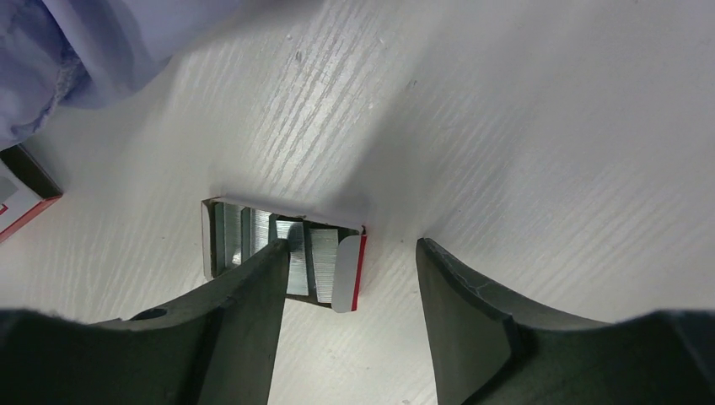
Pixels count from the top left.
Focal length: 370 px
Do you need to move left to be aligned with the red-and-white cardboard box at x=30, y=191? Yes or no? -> Yes.
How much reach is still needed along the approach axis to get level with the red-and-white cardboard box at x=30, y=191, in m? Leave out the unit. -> 0.030
